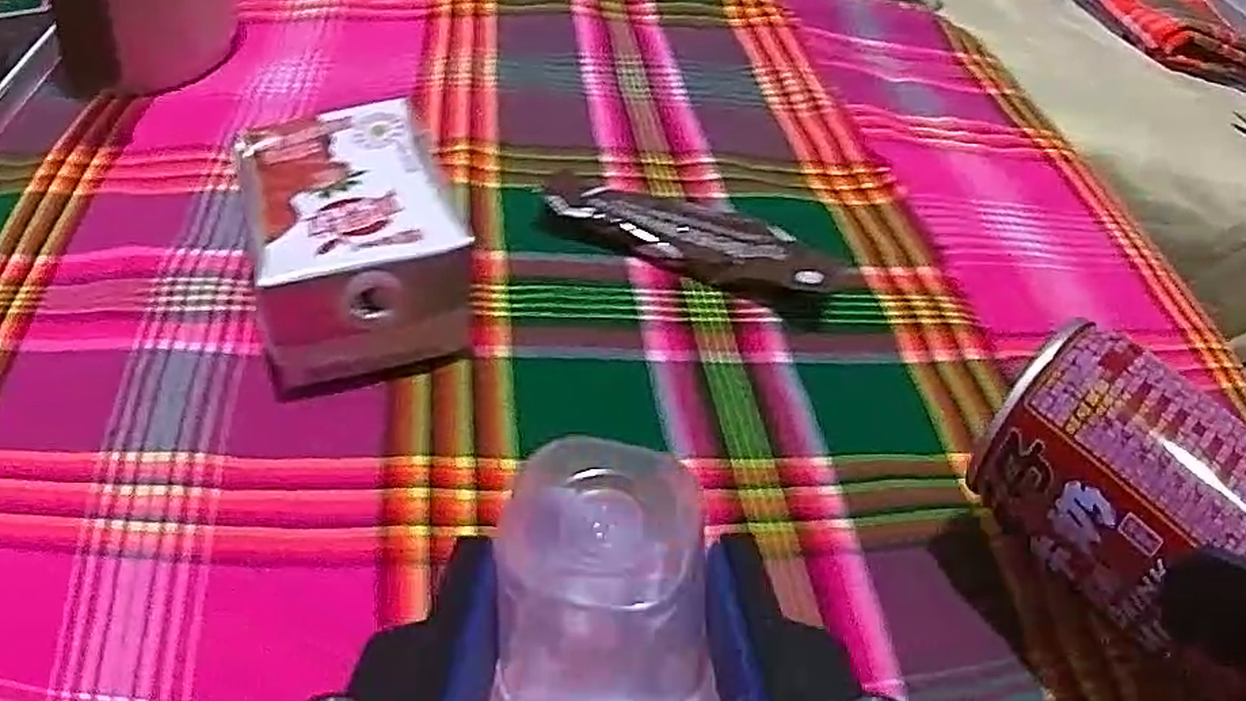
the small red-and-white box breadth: 2 inches
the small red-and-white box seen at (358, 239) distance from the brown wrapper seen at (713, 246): 4 inches
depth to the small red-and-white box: 7 inches
